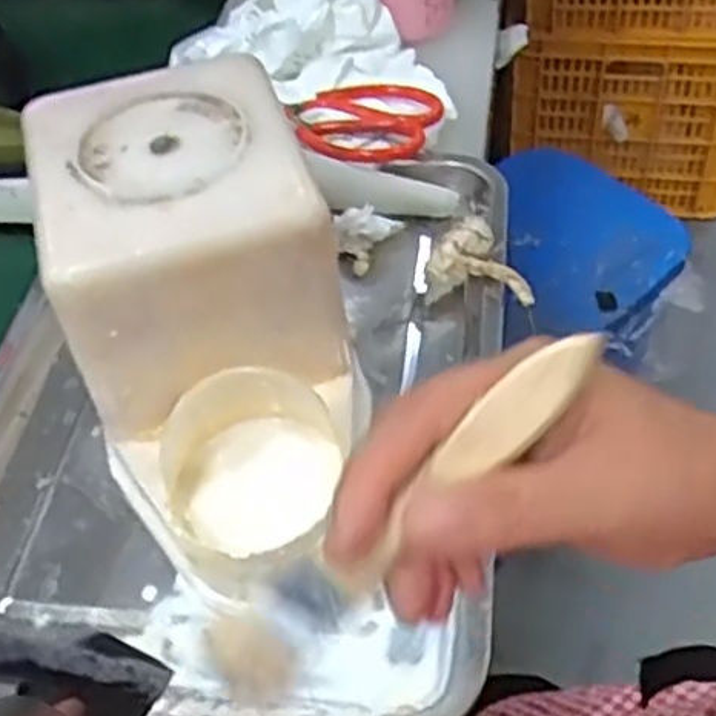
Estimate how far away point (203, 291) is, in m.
0.417
